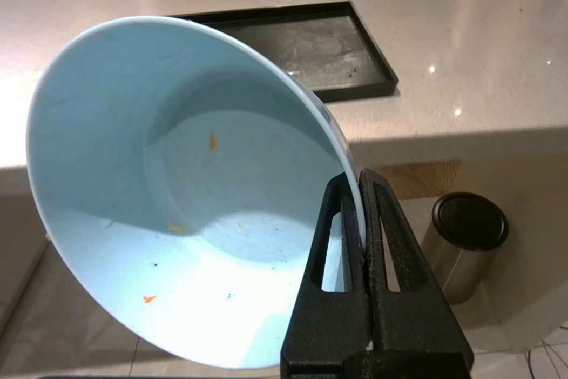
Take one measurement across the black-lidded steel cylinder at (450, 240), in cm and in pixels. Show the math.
True span ≈ 18.5 cm
Opposite edges: (428, 227), (488, 263)
Apparent span = √((488 − 428)² + (263 − 227)²) = 70 px
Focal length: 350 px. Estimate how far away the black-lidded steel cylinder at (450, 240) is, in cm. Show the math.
Distance = focal length × true span ÷ apparent span = 350 × 18.5 ÷ 70 = 92.5 cm
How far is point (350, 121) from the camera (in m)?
0.371
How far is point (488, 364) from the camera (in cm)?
98.9
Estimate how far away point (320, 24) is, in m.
0.524
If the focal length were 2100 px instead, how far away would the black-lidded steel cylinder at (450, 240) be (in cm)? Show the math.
Distance = focal length × true span ÷ apparent span = 2100 × 18.5 ÷ 70 = 555.0 cm
